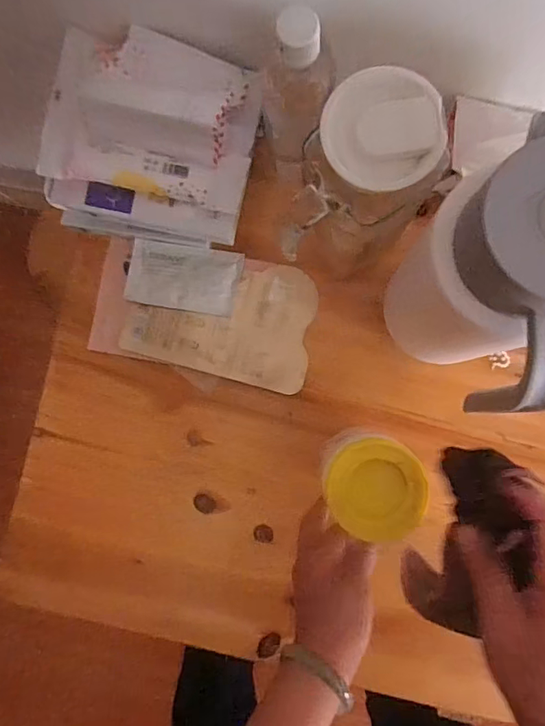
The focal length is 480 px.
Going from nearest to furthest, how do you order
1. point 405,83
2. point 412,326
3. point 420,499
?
point 405,83 → point 420,499 → point 412,326

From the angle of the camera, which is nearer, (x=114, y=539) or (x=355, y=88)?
(x=355, y=88)

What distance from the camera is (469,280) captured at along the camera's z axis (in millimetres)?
290

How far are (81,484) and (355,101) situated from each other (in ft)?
1.48

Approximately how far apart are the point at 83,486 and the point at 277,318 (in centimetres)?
27.8

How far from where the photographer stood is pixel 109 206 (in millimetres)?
452

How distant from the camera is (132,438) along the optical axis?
523 millimetres

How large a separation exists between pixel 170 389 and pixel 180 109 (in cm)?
27.1

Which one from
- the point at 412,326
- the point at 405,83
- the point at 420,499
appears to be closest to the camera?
the point at 405,83

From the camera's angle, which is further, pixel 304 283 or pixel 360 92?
pixel 304 283

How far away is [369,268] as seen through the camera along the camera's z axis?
0.49 metres

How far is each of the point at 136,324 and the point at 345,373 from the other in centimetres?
22.9

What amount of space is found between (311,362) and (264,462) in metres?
0.12

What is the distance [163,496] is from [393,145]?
40.3 cm

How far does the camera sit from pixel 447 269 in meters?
0.29

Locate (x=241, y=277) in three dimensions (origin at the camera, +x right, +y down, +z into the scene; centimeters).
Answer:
(-3.3, -9.1, 51.0)

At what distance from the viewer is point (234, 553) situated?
50.0 centimetres

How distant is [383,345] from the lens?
19.30 inches

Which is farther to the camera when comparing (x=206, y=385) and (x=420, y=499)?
(x=206, y=385)

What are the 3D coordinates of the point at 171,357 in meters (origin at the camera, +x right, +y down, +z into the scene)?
(-0.109, -0.006, 0.516)

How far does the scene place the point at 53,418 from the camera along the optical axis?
0.52m

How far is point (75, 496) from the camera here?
0.52m

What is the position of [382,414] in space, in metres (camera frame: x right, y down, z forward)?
(0.114, 0.053, 0.493)
